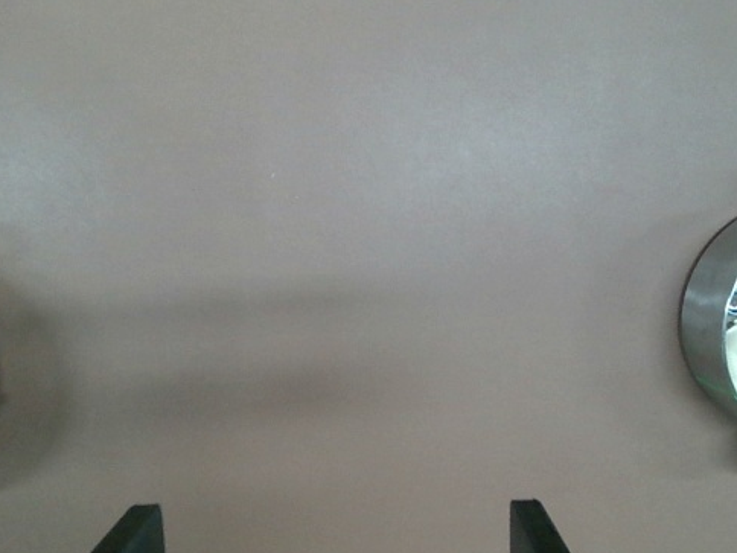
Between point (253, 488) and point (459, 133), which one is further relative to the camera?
point (253, 488)

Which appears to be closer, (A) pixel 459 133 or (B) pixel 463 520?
(A) pixel 459 133

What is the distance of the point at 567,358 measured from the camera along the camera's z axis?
59.3 centimetres

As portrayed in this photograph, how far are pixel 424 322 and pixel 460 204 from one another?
0.122m

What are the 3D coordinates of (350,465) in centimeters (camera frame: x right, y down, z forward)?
(-1.9, 19.9, 61.6)

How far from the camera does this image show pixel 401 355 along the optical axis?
0.599 metres

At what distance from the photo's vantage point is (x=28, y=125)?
0.586m

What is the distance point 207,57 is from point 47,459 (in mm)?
453

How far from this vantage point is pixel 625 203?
571 mm

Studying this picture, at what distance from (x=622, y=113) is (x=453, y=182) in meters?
0.173

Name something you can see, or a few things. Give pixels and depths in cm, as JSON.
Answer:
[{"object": "steamer pot", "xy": [721, 293], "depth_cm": 52.2}]

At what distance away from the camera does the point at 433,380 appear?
601 mm

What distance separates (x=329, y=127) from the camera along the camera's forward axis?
0.574 metres

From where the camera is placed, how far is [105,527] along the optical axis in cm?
63.5

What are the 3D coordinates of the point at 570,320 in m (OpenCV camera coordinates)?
(0.203, 0.045, 0.588)

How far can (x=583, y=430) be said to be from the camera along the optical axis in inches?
23.66

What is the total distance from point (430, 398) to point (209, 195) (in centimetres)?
30.2
